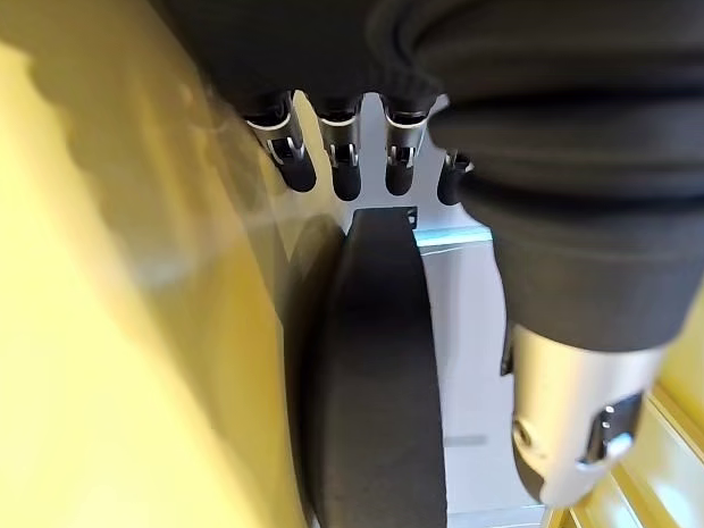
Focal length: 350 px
is the spot at (150, 53) further away than 20 centimetres from cam
(Y/N)

N.

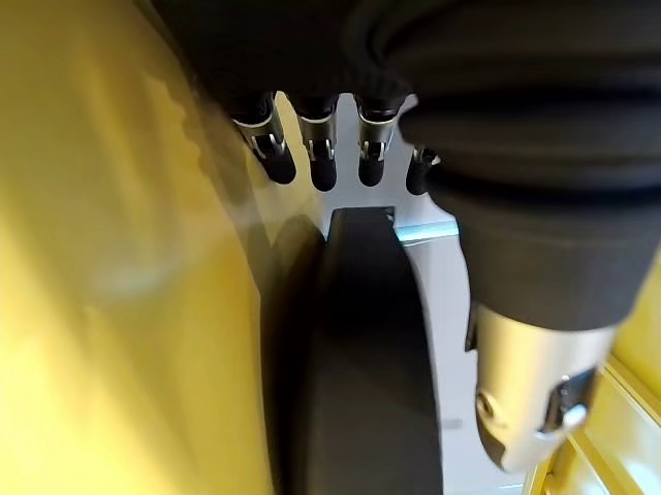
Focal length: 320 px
is the spot at (465, 30) further away than 3 centimetres from cam
(Y/N)

Y.

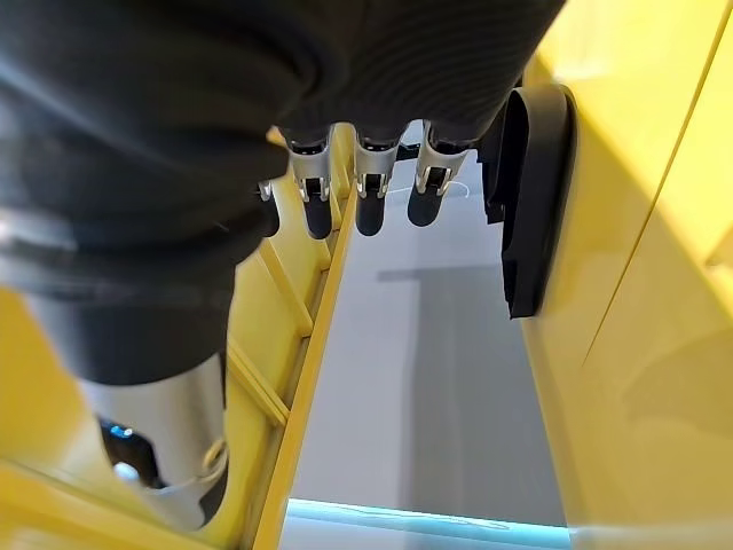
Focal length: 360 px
is the spot at (707, 468) further away than 30 centimetres from cam
(Y/N)

N.

